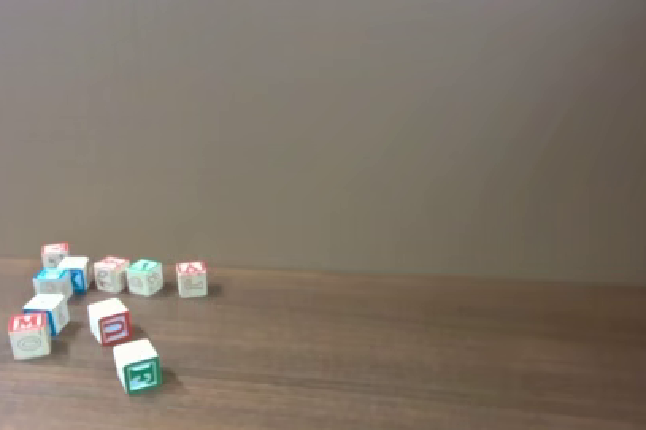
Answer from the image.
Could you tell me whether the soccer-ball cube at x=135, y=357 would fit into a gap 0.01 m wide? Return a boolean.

False

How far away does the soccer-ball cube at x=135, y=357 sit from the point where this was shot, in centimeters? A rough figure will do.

About 41 cm.

